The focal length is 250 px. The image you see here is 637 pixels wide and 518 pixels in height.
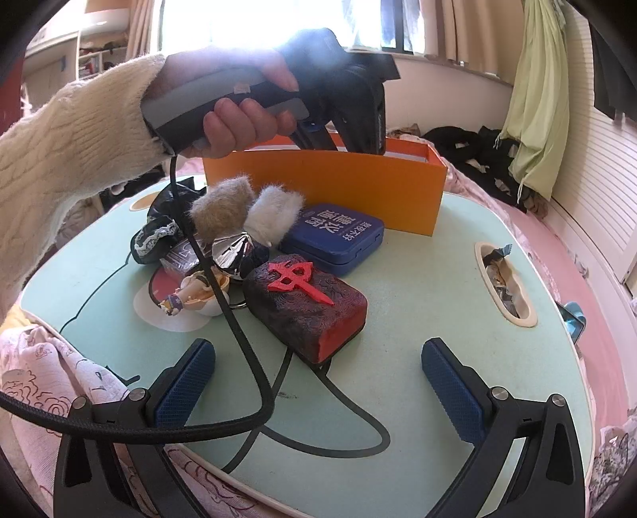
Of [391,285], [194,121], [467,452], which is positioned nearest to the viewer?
[467,452]

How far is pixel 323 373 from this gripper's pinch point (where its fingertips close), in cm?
1.8

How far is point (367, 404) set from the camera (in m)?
0.10

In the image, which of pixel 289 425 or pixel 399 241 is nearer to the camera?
pixel 289 425

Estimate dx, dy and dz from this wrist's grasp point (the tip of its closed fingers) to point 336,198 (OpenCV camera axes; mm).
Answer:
(13, -107, 87)

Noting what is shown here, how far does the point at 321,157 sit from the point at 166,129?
128mm

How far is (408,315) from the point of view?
0.485 ft

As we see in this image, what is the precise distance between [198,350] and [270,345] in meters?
0.04

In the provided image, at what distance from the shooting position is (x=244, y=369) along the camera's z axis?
0.380 feet

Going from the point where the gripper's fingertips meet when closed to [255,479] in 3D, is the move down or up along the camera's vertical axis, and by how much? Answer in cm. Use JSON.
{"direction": "down", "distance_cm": 4.6}

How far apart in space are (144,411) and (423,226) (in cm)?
24.1

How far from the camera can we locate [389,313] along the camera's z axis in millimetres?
148

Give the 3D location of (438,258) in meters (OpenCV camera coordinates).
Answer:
(0.101, -0.016, 0.196)

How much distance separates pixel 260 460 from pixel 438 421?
84 millimetres

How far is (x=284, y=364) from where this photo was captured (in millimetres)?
119

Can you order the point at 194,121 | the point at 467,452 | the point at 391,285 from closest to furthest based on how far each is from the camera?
the point at 467,452 → the point at 194,121 → the point at 391,285

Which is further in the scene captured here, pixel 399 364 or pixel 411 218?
pixel 411 218

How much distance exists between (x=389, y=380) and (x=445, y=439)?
43mm

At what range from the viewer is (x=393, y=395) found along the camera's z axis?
107mm

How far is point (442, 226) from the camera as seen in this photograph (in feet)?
0.79

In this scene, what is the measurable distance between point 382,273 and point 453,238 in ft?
0.35

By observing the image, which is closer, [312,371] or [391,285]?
[312,371]

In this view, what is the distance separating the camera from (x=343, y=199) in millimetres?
215

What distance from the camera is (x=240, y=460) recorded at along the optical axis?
0.08 meters

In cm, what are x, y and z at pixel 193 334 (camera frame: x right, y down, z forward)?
(-7.7, 3.5, 13.0)

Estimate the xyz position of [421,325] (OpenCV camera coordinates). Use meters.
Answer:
(0.061, 0.031, 0.142)

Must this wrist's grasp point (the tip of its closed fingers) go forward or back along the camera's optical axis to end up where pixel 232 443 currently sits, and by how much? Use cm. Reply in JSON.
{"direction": "back", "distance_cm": 4.5}
